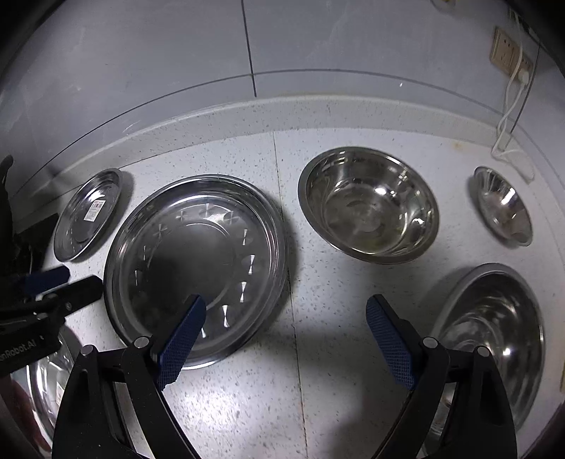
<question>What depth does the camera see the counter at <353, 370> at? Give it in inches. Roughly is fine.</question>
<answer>5 in</answer>
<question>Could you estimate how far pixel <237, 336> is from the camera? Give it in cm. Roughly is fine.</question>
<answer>15 cm</answer>
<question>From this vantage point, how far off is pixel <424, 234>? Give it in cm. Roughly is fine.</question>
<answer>16 cm</answer>
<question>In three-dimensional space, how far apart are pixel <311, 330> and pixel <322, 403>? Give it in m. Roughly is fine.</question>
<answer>0.06 m</answer>
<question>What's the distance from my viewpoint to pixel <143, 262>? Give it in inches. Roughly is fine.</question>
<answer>7 in</answer>
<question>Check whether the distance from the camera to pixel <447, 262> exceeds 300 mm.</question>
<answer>no</answer>
